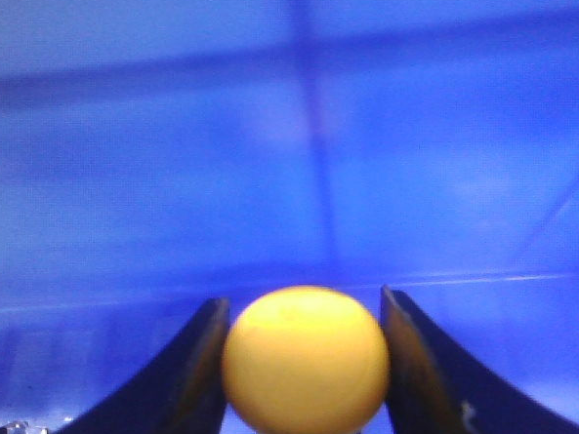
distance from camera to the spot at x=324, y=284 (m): 0.19
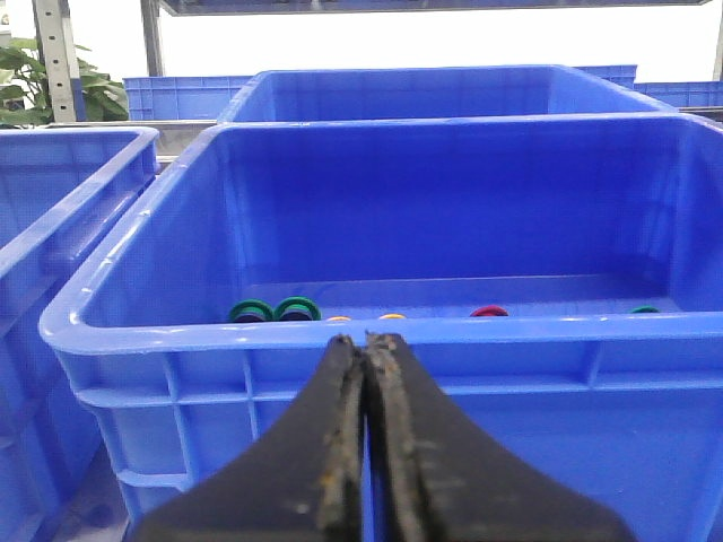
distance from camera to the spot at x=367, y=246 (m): 0.53
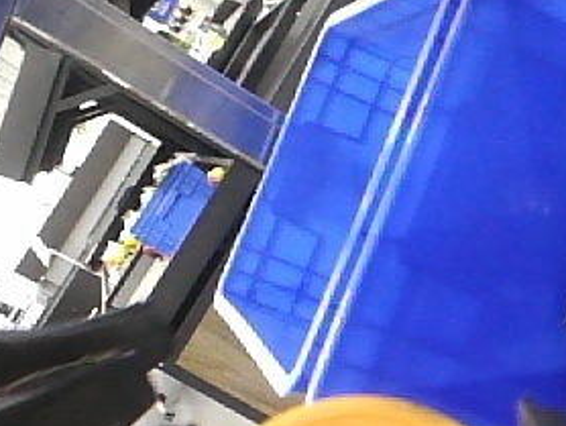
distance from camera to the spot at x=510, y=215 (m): 0.60
